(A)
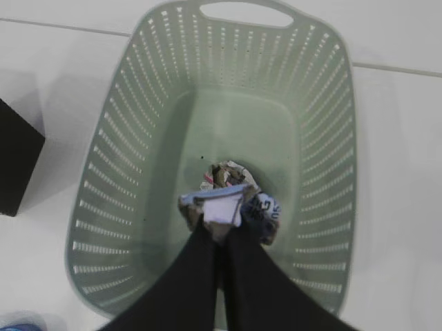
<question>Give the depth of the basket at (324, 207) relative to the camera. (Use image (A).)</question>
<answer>Approximately 0.231 m.</answer>
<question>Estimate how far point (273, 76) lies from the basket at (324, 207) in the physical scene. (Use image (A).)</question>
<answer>Approximately 0.123 m.</answer>
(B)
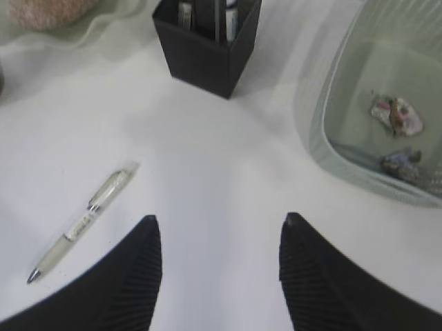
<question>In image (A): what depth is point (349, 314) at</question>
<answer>Approximately 0.251 m.</answer>
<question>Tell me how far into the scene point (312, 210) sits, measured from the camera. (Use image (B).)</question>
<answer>Approximately 0.344 m.</answer>
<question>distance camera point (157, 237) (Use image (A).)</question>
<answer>Approximately 0.266 m.</answer>
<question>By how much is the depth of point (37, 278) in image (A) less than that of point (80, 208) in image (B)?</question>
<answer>0.087 m.</answer>
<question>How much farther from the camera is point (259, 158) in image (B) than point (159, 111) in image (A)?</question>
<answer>0.060 m.</answer>
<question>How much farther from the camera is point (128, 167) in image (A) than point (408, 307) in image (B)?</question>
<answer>0.190 m.</answer>
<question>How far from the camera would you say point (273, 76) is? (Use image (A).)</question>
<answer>Approximately 0.293 m.</answer>
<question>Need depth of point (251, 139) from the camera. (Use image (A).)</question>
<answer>Approximately 0.301 m.</answer>
